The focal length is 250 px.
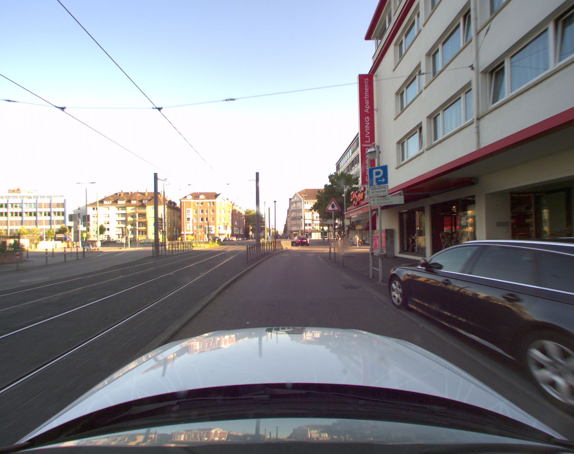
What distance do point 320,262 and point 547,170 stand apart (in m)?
9.69

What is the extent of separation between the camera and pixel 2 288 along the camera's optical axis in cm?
783

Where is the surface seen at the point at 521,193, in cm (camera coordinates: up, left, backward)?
(111, -790, -850)

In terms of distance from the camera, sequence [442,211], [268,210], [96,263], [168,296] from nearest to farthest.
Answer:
1. [168,296]
2. [442,211]
3. [96,263]
4. [268,210]

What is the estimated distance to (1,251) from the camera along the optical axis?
14.5 meters

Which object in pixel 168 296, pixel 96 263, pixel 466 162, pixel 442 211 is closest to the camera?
pixel 168 296

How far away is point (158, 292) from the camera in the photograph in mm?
6404

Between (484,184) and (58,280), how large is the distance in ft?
49.1

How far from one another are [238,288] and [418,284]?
4.79m

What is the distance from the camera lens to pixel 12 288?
7753 millimetres

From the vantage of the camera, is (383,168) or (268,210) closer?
(383,168)

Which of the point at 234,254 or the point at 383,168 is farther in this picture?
the point at 234,254

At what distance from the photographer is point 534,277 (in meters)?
2.47

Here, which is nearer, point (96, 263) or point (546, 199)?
point (546, 199)

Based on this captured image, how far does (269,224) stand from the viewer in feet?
142

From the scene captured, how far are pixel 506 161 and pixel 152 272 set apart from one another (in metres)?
12.3

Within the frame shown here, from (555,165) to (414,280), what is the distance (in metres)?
5.21

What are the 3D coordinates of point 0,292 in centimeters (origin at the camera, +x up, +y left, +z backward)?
(-184, 809, -671)

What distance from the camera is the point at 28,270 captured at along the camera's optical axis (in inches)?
486

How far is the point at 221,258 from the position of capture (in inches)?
631

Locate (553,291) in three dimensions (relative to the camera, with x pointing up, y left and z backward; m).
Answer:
(-0.58, -2.42, -2.26)

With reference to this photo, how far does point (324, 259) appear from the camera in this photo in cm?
1552

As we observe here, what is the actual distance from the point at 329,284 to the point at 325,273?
200cm
